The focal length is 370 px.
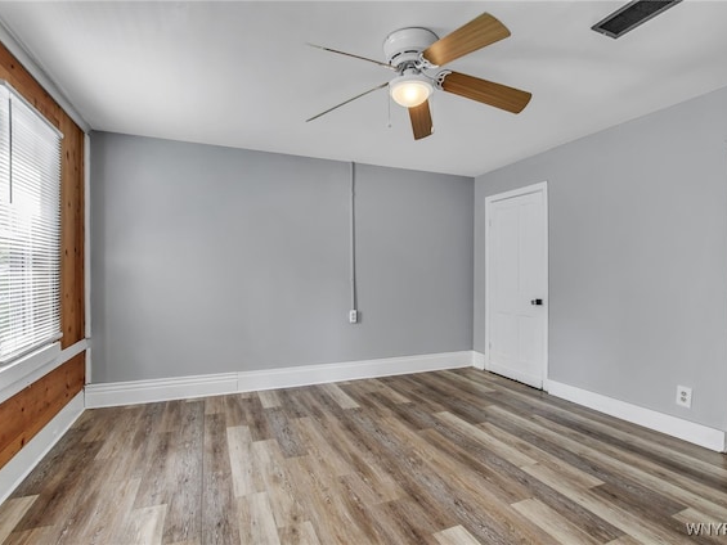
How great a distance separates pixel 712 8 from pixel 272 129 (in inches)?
110

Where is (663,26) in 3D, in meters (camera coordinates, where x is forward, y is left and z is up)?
(1.89, -1.50, 1.24)

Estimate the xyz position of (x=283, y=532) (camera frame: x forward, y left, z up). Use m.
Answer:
(1.70, 0.38, -1.22)

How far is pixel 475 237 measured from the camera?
4.83m

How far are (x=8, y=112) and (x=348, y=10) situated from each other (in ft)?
6.22

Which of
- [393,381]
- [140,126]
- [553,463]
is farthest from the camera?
[393,381]

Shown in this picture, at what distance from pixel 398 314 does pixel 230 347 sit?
75.9 inches

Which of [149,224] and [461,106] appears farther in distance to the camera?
[149,224]

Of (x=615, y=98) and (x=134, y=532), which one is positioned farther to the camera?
(x=615, y=98)

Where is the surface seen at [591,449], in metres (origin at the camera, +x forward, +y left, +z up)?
(2.57, -1.56, -1.22)

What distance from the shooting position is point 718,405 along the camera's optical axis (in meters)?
2.57

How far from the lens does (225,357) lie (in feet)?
11.8

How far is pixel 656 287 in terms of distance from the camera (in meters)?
2.92

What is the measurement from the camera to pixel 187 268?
346 cm

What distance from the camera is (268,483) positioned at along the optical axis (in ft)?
6.87

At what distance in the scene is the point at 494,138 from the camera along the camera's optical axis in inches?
135

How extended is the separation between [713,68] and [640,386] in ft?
7.43

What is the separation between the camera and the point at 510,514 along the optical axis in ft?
6.11

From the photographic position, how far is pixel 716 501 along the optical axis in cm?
200

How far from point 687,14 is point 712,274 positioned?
5.66 ft

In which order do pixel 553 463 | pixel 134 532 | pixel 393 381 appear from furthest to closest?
pixel 393 381, pixel 553 463, pixel 134 532

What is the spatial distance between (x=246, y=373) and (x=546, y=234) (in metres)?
3.36

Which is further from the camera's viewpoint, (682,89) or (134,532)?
(682,89)
